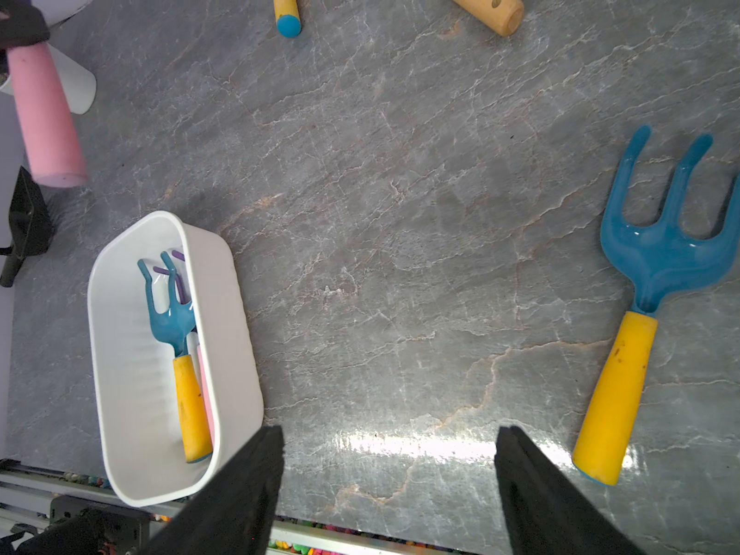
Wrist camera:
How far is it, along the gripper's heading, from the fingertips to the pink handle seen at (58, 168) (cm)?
Approximately 12.1 centimeters

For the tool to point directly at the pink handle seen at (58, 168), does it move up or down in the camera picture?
Up

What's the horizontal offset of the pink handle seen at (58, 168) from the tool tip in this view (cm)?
19.2 centimeters left

